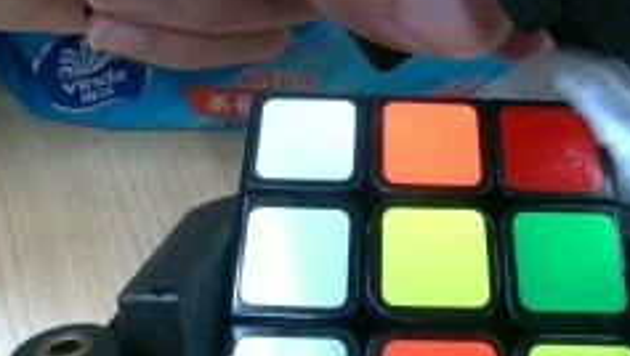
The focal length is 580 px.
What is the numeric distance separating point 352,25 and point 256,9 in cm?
3.3

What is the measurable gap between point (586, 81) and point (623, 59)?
12mm

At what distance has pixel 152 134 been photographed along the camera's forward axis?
0.718 ft

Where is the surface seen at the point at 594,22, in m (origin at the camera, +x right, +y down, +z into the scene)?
(0.040, -0.022, 0.080)

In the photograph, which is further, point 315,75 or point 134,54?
point 315,75

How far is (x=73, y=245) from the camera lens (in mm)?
189

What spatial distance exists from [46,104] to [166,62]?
0.298 ft

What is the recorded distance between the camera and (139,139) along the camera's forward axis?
217 mm

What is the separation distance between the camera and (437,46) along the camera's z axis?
0.090m

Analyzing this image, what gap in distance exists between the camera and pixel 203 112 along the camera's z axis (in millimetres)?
206

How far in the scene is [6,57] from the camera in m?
0.197

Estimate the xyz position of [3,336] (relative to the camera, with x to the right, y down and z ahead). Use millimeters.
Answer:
(-89, 46, 170)

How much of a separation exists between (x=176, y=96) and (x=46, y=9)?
7.6cm

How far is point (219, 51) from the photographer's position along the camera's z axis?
13.2 cm

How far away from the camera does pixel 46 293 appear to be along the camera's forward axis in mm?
179

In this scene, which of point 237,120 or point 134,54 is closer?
point 134,54
